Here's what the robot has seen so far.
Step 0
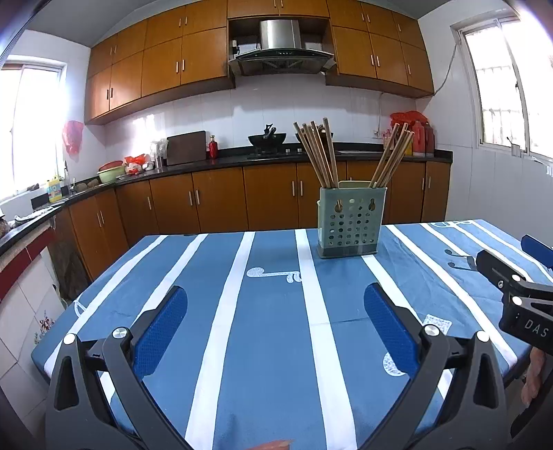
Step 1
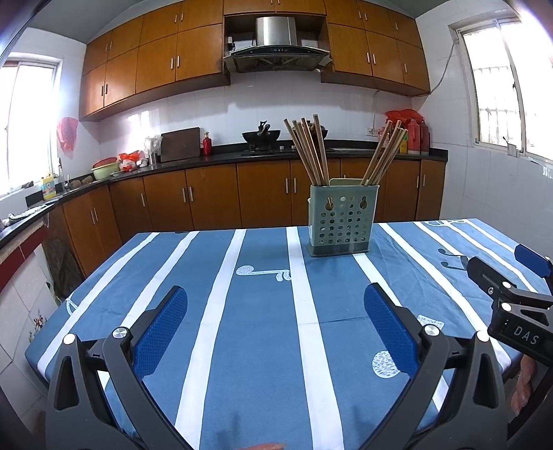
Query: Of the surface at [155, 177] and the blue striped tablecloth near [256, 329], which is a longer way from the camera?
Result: surface at [155, 177]
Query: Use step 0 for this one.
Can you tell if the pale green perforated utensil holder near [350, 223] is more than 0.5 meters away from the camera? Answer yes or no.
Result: No.
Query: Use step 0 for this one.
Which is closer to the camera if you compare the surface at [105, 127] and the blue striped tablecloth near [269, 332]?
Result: blue striped tablecloth near [269, 332]
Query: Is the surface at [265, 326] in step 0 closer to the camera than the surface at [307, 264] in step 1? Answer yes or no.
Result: Yes.
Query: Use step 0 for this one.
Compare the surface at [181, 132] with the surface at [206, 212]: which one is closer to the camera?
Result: surface at [206, 212]
